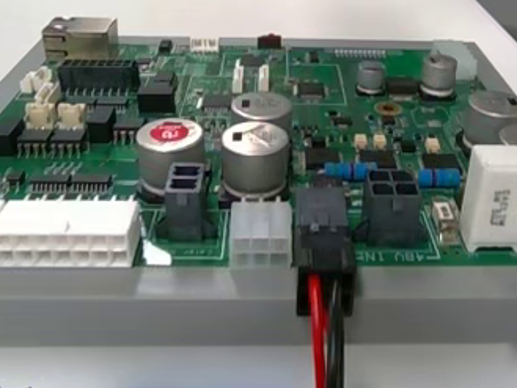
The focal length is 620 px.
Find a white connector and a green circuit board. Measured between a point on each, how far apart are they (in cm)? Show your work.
White connector: pixel (69, 231), depth ≈ 13.6 cm
Green circuit board: pixel (324, 95), depth ≈ 22.5 cm
Difference across the image ≈ 6.8 cm
Depth difference = 22.5 - 13.6 = 8.9 cm
Total distance = √(difference across the image² + depth difference²) = √(6.8² + 8.9²) = 11.2 cm
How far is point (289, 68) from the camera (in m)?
0.246
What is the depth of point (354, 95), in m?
0.228
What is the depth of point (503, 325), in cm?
14.1
